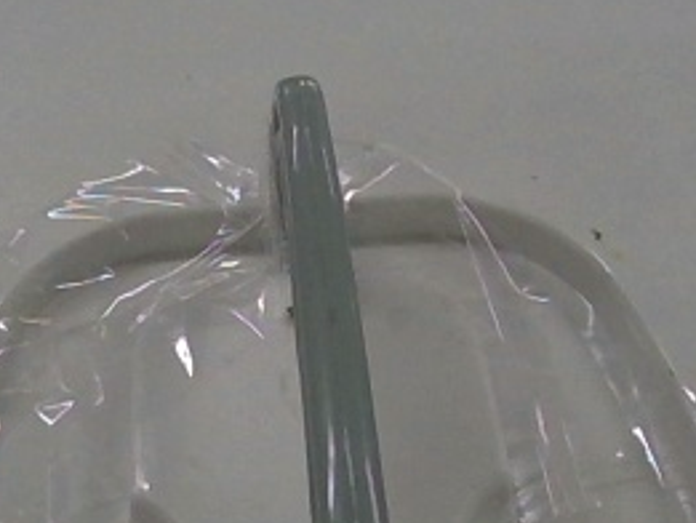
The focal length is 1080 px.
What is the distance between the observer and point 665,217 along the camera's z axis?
17.1cm

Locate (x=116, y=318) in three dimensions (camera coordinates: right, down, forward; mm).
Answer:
(-34, 8, 154)

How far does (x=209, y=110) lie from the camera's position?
18.6cm

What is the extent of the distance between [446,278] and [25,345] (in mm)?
62

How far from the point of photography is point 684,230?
0.169 meters

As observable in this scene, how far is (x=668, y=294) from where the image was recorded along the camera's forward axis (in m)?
0.159

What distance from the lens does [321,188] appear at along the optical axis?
4.03 inches

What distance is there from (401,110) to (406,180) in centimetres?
1.8

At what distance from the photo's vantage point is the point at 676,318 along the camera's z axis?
0.512 ft

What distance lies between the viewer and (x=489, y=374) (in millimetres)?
148

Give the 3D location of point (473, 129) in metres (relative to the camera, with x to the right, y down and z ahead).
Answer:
(0.020, -0.022, 0.185)

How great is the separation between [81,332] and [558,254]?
72 mm

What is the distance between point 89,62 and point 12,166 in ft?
0.097

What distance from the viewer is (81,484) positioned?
0.437ft

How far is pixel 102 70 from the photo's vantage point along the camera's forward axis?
0.635ft

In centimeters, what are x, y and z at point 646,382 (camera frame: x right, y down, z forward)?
(4.0, 1.7, 14.8)

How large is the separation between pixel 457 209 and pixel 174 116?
2.02 inches

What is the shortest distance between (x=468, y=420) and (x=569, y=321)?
2.4 cm
